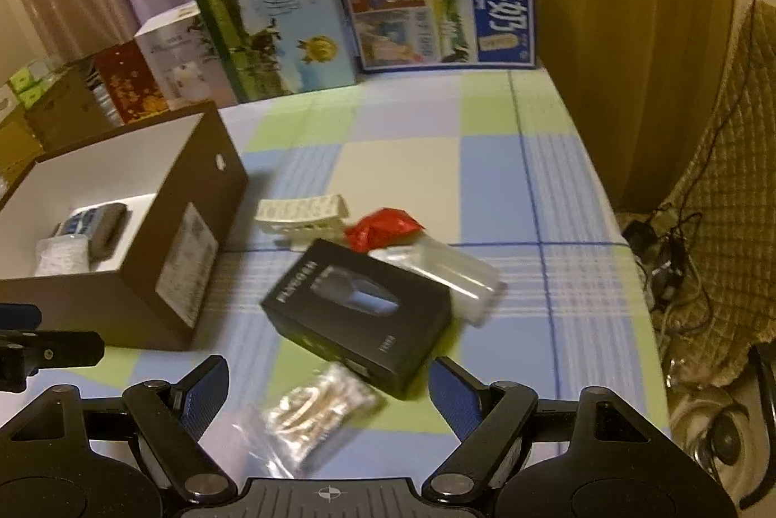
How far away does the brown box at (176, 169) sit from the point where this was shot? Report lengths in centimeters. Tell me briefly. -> Approximately 35.7 centimetres.
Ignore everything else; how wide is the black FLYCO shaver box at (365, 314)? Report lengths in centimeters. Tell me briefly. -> roughly 8.4 centimetres
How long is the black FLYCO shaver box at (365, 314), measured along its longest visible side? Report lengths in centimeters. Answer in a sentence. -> I'd put the black FLYCO shaver box at (365, 314) at 12.9 centimetres.
